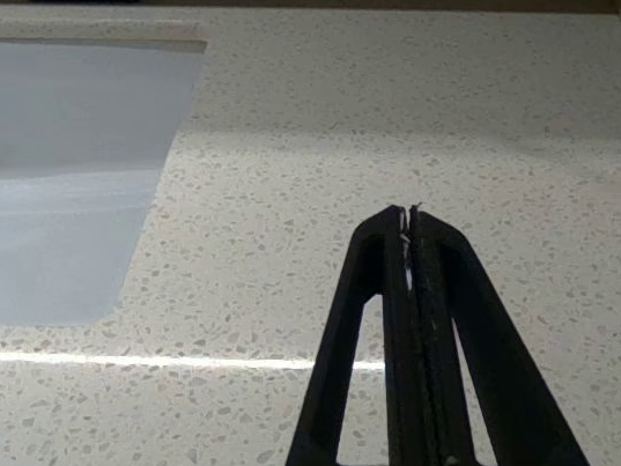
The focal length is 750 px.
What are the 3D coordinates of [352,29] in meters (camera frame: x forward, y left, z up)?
(0.550, -0.031, 0.149)

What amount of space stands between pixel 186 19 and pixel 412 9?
0.562ft

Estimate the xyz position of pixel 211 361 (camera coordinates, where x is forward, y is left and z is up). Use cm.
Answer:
(34.5, 4.5, -5.9)

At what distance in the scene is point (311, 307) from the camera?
0.37 metres

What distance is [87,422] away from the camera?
32.3 cm

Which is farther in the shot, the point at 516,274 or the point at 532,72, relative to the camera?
the point at 532,72

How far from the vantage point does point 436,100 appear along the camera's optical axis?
48.5 centimetres

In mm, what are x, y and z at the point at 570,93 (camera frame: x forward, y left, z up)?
(481, -170, 91)

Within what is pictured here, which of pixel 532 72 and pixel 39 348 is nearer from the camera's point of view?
pixel 39 348

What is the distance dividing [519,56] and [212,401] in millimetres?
334

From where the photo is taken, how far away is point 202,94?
509mm

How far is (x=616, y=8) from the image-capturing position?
559 millimetres

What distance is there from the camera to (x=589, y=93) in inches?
18.94

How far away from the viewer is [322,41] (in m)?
0.54

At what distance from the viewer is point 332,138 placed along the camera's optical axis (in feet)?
1.52

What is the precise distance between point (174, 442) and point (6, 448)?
7.1 centimetres

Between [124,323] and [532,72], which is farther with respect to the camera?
[532,72]

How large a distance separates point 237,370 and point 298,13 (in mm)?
325

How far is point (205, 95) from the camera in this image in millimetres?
508

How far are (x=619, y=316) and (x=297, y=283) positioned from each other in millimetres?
159

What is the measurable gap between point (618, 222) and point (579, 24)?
0.21m
